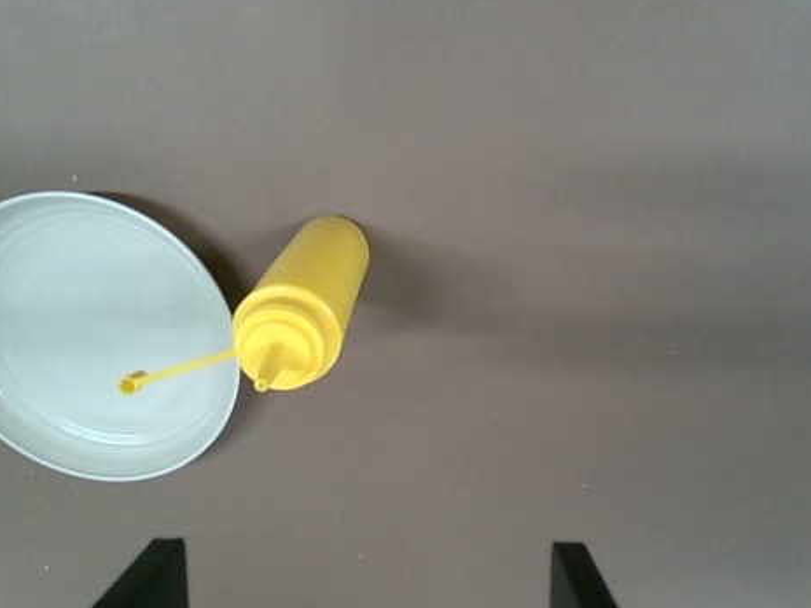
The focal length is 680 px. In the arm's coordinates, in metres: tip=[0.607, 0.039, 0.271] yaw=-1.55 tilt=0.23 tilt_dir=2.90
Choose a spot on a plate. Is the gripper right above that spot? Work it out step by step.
Plate: pixel (67, 292)
Where the gripper would land: (422, 270)
Error right in the image: about -0.227 m
Error up in the image: about -0.014 m
Image right, in the arm's axes = (cos(yaw), sin(yaw)) = (cos(-1.55), sin(-1.55)) = (0.021, -1.000)
Image up, in the arm's axes = (-sin(yaw), cos(yaw)) = (1.000, 0.021)
Move = error right * image right + error up * image up = -0.227 * (0.021, -1.000) + (-0.014) * (1.000, 0.021) = (-0.019, 0.227) m
Target = tip + move = (0.607, 0.039) + (-0.019, 0.227) = (0.588, 0.266) m
Length of the move = sqrt((-0.019)^2 + 0.227^2) = 0.228 m
Lined up (within 0.02 m)? 0.228 >= 0.02, so no
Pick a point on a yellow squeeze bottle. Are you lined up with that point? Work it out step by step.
Yellow squeeze bottle: pixel (292, 322)
Where the gripper would land: (422, 270)
Error right in the image: about -0.048 m
Error up in the image: about 0.016 m (as if seen from straight overhead; perspective puts the point's pixel below the landing spot)
Image right, in the arm's axes = (cos(yaw), sin(yaw)) = (cos(-1.55), sin(-1.55)) = (0.021, -1.000)
Image up, in the arm's axes = (-sin(yaw), cos(yaw)) = (1.000, 0.021)
Move = error right * image right + error up * image up = -0.048 * (0.021, -1.000) + 0.016 * (1.000, 0.021) = (0.015, 0.048) m
Target = tip + move = (0.607, 0.039) + (0.015, 0.048) = (0.622, 0.087) m
Length of the move = sqrt(0.015^2 + 0.048^2) = 0.050 m
Lined up (within 0.02 m)? 0.050 >= 0.02, so no
